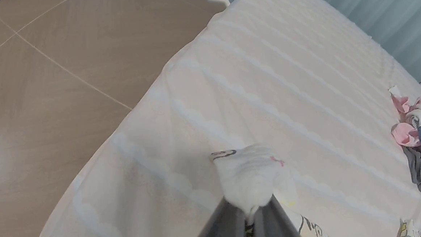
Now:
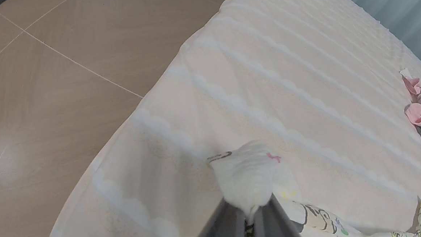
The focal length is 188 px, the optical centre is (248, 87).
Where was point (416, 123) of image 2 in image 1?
[402, 144]
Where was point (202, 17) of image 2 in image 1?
[194, 26]
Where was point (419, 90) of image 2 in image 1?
[408, 108]
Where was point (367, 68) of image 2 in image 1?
[355, 88]
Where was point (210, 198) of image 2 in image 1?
[184, 226]
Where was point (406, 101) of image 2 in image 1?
[393, 120]
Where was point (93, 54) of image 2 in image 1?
[83, 61]
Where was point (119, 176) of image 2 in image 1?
[96, 201]
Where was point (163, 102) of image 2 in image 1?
[141, 128]
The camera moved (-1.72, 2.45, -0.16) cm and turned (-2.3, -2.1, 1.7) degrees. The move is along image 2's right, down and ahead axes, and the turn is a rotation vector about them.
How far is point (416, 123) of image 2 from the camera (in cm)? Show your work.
Same point in image 1: (402, 144)
Lens distortion: too large to triangulate
Depth by eye ≈ 38.2 cm
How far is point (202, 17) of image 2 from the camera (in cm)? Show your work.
Same point in image 1: (194, 26)
Lens distortion: small
Corrected for the turn = (194, 26) rotated by (2.3, 2.1, -1.7) degrees = (199, 20)
Parallax in x = 199 - 202 = -3 px, too small to triangulate
Depth by eye ≈ 101.5 cm
